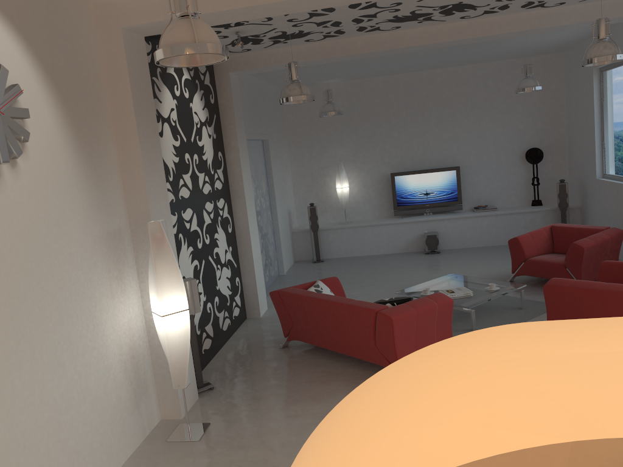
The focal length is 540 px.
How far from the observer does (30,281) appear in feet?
10.7

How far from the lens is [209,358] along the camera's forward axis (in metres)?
6.00

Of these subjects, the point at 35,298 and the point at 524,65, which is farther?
the point at 524,65

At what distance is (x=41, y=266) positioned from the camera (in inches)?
133

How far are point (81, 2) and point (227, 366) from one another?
3.72 m

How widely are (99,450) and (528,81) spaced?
7329 millimetres

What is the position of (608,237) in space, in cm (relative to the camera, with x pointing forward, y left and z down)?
(697, -384, 5)

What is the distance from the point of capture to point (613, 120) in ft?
27.9

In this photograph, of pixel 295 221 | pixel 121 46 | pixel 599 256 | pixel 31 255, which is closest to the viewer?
pixel 31 255

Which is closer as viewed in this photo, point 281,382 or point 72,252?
point 72,252

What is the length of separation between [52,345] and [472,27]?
563 cm

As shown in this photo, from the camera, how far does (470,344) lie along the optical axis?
120 centimetres

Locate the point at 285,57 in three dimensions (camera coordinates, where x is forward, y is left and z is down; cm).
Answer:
(681, 33, -222)

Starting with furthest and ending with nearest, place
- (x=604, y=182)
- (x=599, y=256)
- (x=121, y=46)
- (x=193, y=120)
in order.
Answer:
1. (x=604, y=182)
2. (x=599, y=256)
3. (x=193, y=120)
4. (x=121, y=46)

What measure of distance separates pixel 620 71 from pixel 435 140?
3.53 metres

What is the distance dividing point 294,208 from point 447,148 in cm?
336

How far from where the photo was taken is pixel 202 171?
626 centimetres

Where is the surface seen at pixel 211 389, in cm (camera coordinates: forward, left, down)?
(524, 97, 152)

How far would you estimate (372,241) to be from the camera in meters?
10.8

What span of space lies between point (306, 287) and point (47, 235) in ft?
10.4

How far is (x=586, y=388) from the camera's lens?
90 centimetres

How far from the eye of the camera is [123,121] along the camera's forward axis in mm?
4350

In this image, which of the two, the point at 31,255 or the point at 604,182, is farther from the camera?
the point at 604,182
